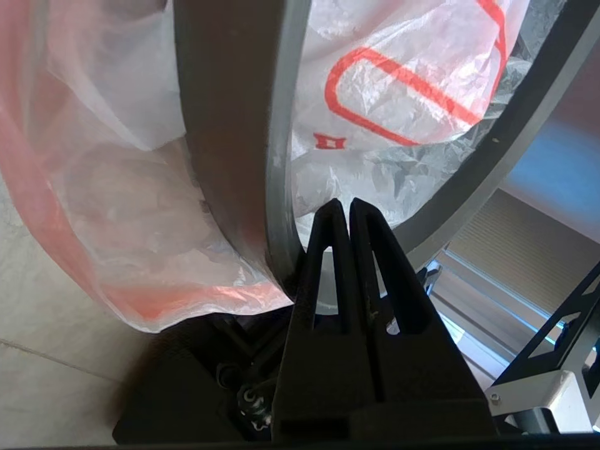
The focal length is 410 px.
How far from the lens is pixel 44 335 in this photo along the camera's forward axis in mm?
433

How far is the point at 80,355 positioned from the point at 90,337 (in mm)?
28

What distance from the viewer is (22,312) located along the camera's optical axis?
39.4cm

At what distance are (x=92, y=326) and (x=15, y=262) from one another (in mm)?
147

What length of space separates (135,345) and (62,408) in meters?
0.116

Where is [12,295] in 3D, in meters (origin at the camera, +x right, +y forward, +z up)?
(-0.264, 0.375, -0.065)

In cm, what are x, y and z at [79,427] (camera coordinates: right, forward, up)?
(-32.2, 58.9, -29.6)

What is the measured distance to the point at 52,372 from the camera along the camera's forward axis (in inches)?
18.74

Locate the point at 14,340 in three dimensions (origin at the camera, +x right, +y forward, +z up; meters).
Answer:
(-0.286, 0.407, -0.116)

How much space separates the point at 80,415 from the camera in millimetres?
571

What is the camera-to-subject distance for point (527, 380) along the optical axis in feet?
1.472

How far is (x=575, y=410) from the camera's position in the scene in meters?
0.447

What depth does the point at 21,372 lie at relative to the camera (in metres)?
0.439

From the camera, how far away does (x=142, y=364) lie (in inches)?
23.73

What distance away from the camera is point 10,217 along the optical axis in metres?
0.340
